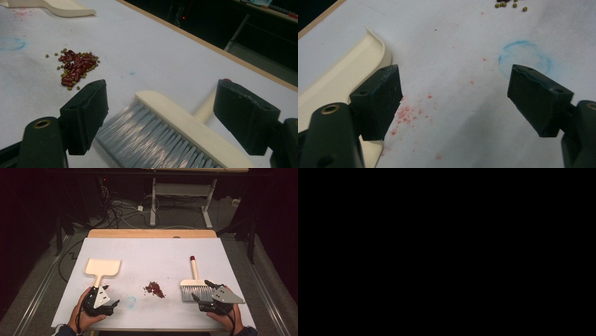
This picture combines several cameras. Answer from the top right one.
Q1. What depth would a depth sensor at the camera report for the surface at (488, 145), in cm? No need to be exact. Return JSON.
A1. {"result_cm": 12}

Q2. I'd like the distance from the camera to the surface at (554, 145). Use cm. No need to be exact. Return JSON.
A2. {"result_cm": 11}

Q3. checking depth order, the surface at (518, 118) or the surface at (402, 76) nearer the camera? Return JSON.
A3. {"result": "surface at (518, 118)"}

Q4. Say whether the surface at (367, 46) sits closer to the lens than the surface at (515, 132) does. Return JSON.
A4. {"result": false}

Q5. Based on this photo, what's the distance between the surface at (402, 76) and the surface at (367, 46), in cm? No need to be exact. Return JSON.
A5. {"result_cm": 9}

Q6. Give me the range from the camera to the surface at (379, 40). Use cm. No need to be exact. Return JSON.
A6. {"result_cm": 20}

Q7. Measure how far the surface at (515, 132) and the surface at (379, 40) are from each other. Use cm. No need to be exact. Return JSON.
A7. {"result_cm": 19}

